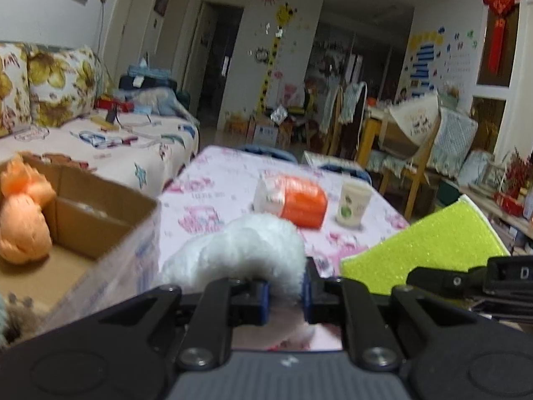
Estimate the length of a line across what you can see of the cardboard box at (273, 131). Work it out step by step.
True size ≈ 55.7 cm
Endpoints: (248, 127), (291, 135)
Size in pixels = √((291 - 248)² + (135 - 127)²) = 44 px
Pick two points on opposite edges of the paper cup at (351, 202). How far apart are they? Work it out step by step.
True size ≈ 5.4 cm
Endpoints: (339, 200), (366, 206)
Size in pixels = √((366 - 339)² + (206 - 200)²) = 28 px
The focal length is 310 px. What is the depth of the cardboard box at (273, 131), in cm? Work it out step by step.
Depth = focal length · true size / size in pixels = 310 · 55.7 / 44 = 392.4 cm
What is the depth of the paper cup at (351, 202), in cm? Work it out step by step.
Depth = focal length · true size / size in pixels = 310 · 5.4 / 28 = 59.8 cm
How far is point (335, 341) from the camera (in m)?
0.278
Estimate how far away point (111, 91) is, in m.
1.627
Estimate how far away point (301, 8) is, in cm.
361.4
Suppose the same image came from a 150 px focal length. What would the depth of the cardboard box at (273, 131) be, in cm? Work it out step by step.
Depth = focal length · true size / size in pixels = 150 · 55.7 / 44 = 189.9 cm
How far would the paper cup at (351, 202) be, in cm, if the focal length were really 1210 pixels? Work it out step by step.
Depth = focal length · true size / size in pixels = 1210 · 5.4 / 28 = 233.4 cm
